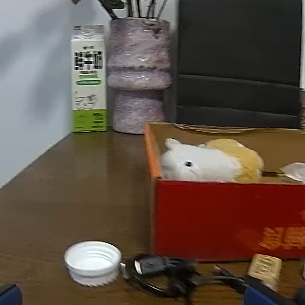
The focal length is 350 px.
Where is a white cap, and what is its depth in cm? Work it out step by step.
Position in the image: (92, 262)
Edge pixels: (64, 263), (120, 263)
Apparent size = 120 − 64 = 56 px
Real size ≈ 4.2 cm
Depth = focal length × real size / apparent size = 350 × 4.2 / 56 = 26.2 cm
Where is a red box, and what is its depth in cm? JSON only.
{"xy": [295, 219], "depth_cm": 25.7}
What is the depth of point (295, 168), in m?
0.434
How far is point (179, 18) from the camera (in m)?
0.632
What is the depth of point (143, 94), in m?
0.686
